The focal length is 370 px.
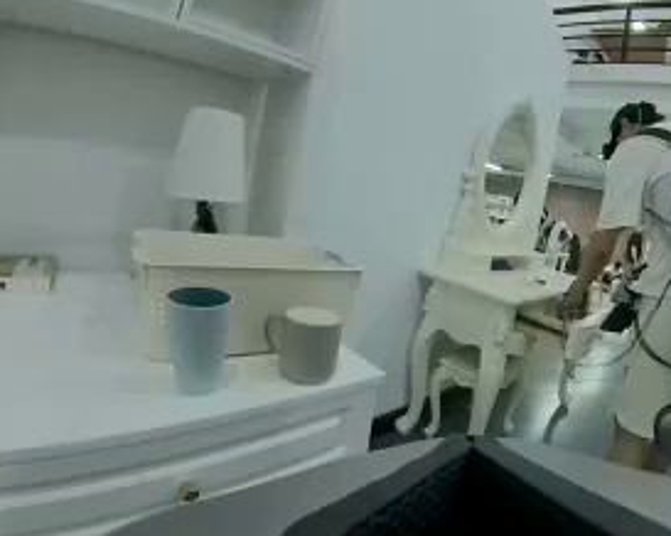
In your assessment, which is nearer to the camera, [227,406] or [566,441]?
[227,406]

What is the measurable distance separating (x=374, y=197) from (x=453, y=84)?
0.578 m

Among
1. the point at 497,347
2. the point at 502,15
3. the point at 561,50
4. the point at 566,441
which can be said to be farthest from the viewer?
the point at 561,50

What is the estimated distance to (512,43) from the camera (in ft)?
4.720

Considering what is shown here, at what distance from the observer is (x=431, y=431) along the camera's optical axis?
1.561m

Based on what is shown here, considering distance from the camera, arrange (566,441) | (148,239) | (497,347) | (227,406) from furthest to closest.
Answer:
(566,441) > (497,347) > (148,239) > (227,406)

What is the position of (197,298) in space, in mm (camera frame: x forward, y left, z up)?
(506, 181, -40)

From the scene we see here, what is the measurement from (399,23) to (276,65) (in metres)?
0.609

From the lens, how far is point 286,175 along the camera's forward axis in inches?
33.37

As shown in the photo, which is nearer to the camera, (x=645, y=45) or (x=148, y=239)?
(x=148, y=239)

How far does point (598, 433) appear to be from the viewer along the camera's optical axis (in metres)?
1.552

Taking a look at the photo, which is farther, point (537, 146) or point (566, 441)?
point (537, 146)

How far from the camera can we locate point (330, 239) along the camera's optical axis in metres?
1.215

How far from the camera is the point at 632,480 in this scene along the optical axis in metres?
0.059

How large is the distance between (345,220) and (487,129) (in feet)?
2.638

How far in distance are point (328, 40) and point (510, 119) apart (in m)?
1.185

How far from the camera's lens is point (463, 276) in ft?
4.654

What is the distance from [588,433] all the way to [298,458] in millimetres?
1811

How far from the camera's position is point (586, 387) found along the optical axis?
2046 millimetres

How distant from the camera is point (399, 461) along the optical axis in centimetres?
9.4

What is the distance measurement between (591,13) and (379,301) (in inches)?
176.14

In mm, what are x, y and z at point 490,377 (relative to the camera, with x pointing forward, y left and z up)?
(1226, -536, -405)

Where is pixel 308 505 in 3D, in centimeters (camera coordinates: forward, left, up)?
(7.5, 0.8, -5.0)
